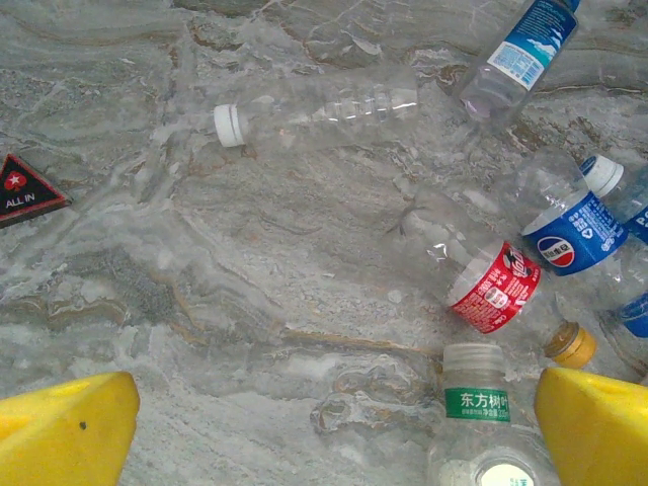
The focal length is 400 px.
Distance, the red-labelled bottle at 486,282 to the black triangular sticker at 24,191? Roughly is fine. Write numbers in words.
three hundred thirty-seven millimetres
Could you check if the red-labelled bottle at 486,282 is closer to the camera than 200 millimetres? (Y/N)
N
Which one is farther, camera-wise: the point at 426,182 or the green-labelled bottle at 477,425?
the point at 426,182
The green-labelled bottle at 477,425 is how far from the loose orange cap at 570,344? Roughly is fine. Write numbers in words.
eighty-six millimetres
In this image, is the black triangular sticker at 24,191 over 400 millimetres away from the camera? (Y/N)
N
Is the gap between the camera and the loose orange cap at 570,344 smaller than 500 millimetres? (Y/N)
Y
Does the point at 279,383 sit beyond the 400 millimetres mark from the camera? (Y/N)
N
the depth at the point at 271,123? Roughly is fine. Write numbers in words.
three hundred twelve millimetres
